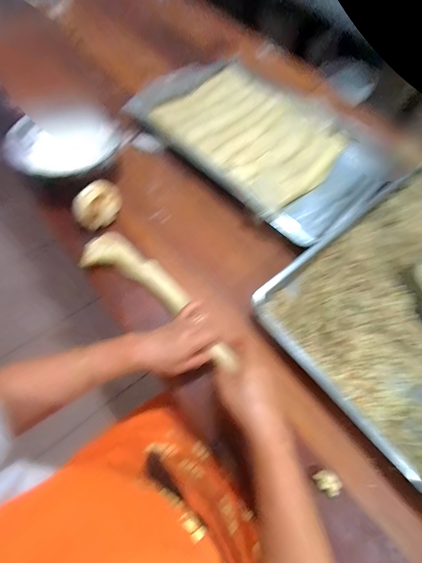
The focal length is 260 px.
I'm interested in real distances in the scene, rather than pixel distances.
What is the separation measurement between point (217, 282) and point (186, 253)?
0.091 metres

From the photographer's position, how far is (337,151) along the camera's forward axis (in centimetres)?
67.0

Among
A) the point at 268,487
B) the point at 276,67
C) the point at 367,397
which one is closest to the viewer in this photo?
the point at 268,487

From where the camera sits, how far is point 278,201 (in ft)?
1.926

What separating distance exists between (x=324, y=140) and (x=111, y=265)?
60.5cm

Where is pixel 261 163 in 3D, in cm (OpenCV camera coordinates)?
(12.5, -29.0, 64.3)

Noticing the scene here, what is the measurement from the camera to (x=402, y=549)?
365 millimetres

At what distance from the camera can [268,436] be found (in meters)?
0.320

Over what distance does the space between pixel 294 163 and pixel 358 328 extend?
43.0 cm

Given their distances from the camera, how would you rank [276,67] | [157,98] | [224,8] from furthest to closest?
[224,8] → [276,67] → [157,98]

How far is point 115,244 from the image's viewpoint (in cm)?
51.3

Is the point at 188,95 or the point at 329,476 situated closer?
the point at 329,476

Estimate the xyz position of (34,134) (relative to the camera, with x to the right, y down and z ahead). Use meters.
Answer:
(-0.432, -0.361, 0.640)

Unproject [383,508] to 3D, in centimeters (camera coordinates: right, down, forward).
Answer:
(25.4, 33.4, 38.4)

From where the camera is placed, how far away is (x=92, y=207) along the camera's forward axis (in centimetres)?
54.2

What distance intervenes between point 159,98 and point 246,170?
13.49 inches

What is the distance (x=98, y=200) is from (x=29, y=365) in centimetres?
34.3

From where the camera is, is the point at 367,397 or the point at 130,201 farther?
the point at 130,201

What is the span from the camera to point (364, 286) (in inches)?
18.52

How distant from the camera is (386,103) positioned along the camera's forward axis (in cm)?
139.7

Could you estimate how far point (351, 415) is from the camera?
16.20 inches

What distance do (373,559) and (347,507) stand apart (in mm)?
61

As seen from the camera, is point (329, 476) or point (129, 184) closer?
point (329, 476)
